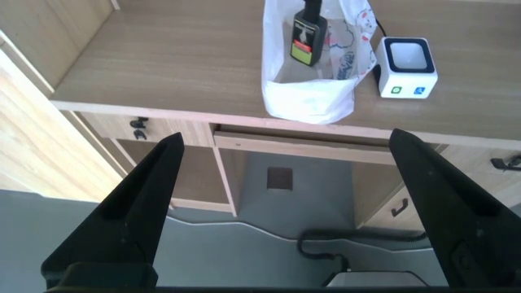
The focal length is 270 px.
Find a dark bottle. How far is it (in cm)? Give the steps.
Position in the image: (310, 24)
Endpoints: (293, 30), (325, 34)
Apparent size = √((325 - 293)² + (34 - 30)²) = 32 px
Physical size ≈ 6.2 cm
Depth = focal length · physical size / apparent size = 270 · 6.2 / 32 = 52.3 cm
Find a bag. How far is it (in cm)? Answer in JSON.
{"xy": [308, 93], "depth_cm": 41.7}
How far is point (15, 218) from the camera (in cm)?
114.3
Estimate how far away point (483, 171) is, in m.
0.577
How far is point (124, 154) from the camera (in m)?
0.747
